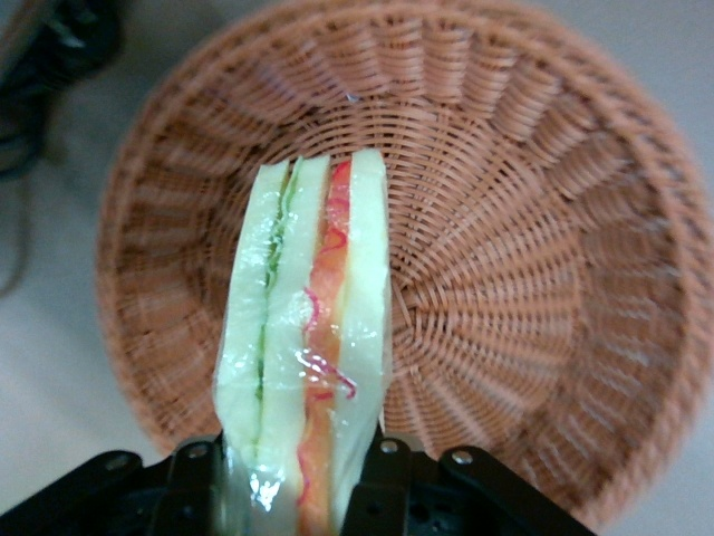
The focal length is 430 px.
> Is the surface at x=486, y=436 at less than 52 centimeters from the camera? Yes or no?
Yes
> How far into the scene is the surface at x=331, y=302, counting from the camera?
12.5 centimeters
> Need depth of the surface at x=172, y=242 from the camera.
24.1 centimeters
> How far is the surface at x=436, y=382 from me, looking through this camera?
24.8 centimeters
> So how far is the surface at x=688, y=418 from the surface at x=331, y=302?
16.7 centimeters
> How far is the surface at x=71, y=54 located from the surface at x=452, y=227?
22.1 centimeters
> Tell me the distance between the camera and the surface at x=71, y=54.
23.0 centimeters
